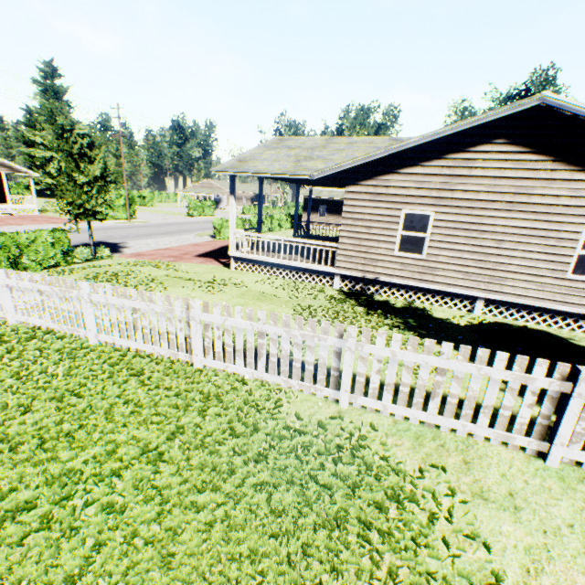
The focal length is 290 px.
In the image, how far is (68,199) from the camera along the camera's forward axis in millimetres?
14047

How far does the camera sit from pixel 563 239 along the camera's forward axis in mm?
8672

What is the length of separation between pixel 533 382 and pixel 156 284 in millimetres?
9491

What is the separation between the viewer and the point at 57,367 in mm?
4891

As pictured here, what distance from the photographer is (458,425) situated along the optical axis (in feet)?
12.0

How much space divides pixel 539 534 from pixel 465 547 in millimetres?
768

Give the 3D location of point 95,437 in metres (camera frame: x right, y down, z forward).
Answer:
(-2.27, 1.67, 3.38)

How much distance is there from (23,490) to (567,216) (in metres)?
12.6

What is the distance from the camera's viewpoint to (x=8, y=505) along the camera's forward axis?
258cm

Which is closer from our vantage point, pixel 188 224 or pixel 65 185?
pixel 65 185

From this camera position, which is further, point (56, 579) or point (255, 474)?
point (255, 474)

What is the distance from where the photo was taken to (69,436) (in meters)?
3.47

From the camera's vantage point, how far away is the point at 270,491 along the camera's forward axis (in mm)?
2809

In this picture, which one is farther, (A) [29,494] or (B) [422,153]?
(B) [422,153]

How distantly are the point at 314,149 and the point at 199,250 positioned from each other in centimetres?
1031

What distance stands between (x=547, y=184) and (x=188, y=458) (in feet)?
36.7

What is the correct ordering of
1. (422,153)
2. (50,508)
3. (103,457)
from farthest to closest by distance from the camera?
(422,153)
(103,457)
(50,508)

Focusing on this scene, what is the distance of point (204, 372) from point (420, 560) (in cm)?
362

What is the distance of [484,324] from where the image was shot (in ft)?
24.4

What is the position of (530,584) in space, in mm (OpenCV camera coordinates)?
(1854, 2274, 2277)

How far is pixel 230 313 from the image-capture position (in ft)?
14.6

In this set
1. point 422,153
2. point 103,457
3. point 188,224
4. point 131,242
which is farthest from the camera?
point 188,224

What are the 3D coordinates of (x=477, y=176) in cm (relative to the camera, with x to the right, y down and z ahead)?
(575, -359, 909)
